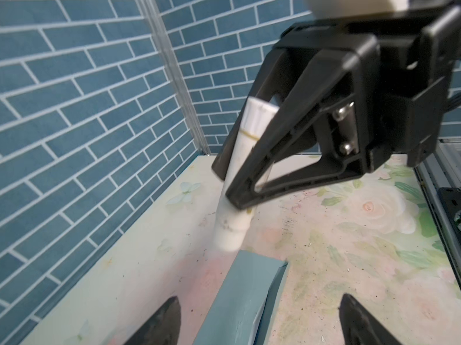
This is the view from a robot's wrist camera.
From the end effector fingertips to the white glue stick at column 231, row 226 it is 4.5 centimeters.
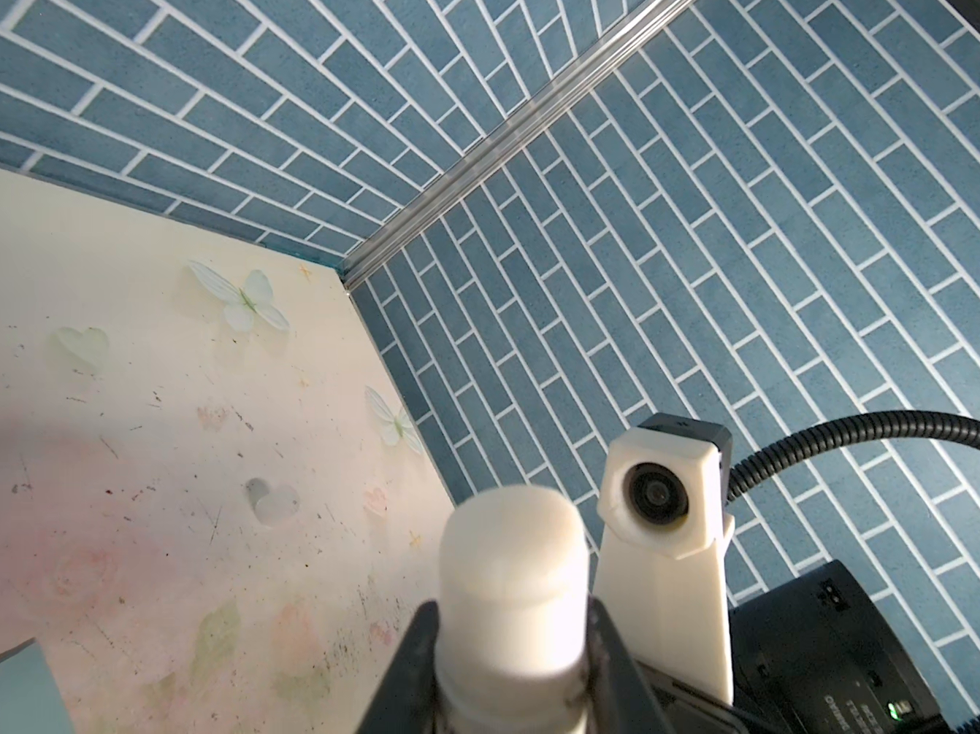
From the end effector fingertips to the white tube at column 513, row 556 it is 3.3 centimeters.
